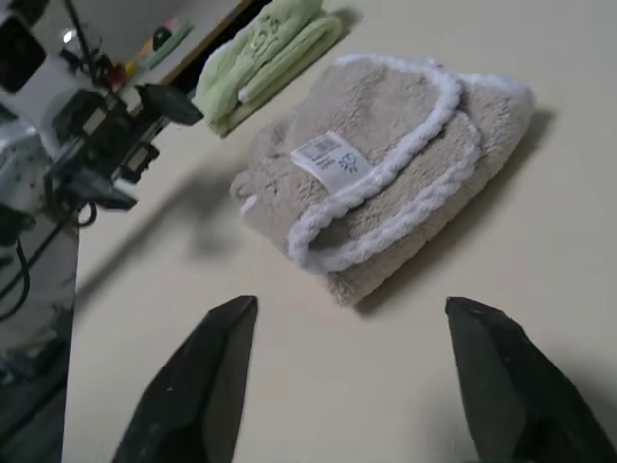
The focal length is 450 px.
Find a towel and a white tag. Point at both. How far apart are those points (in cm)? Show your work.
Towel: pixel (353, 180), depth ≈ 20.3 cm
White tag: pixel (327, 157), depth ≈ 20.8 cm
Gap across the image ≈ 1.6 cm
Depth gap = 20.8 − 20.3 = 0.5 cm
Straight-line distance = √(gap across the image² + depth gap²) = √(1.6² + 0.5²) = 1.7 cm
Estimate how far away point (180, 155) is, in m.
0.55
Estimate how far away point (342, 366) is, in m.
0.20
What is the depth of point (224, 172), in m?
0.42
